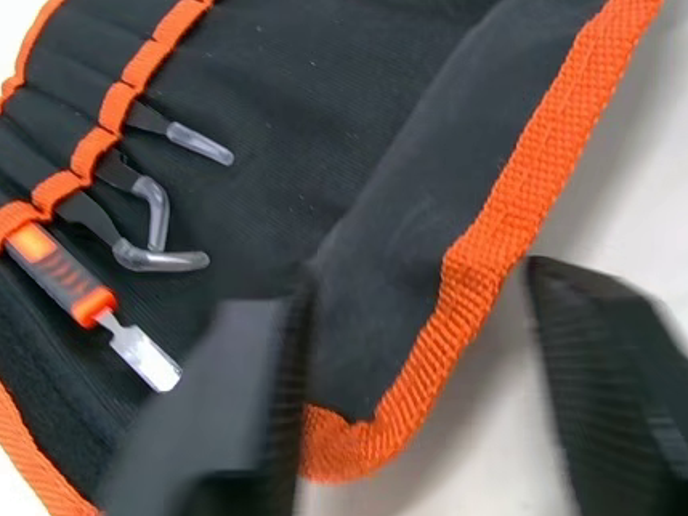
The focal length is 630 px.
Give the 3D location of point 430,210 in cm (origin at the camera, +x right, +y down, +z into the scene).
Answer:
(1.5, -0.8, 10.9)

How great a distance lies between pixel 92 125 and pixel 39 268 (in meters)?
0.046

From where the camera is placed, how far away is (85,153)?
17.3 cm

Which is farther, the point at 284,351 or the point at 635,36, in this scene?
the point at 635,36

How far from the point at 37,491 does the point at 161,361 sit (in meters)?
0.035

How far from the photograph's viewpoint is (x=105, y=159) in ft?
0.563

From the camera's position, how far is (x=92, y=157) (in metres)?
0.171

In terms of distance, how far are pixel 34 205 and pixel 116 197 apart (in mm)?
23

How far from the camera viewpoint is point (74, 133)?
0.587 ft

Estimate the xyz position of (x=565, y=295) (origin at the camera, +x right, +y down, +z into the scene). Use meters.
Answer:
(0.031, 0.005, 0.087)

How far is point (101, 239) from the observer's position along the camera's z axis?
0.159 m

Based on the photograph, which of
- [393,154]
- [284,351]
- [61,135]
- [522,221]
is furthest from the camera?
[61,135]

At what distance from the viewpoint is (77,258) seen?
0.525 feet

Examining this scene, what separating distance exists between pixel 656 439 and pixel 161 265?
0.117 m

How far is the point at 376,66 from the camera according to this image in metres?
0.148

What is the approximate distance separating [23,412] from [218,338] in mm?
90

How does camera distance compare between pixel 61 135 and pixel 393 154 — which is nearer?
pixel 393 154

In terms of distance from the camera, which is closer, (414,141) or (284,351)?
(284,351)

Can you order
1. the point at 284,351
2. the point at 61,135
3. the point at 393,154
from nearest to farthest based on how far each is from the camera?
the point at 284,351, the point at 393,154, the point at 61,135

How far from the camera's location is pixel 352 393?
0.330 feet

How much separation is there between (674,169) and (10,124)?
7.24 inches

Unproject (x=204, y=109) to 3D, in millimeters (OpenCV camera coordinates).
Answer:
(-36, -38, 161)

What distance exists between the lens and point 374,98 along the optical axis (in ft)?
0.472
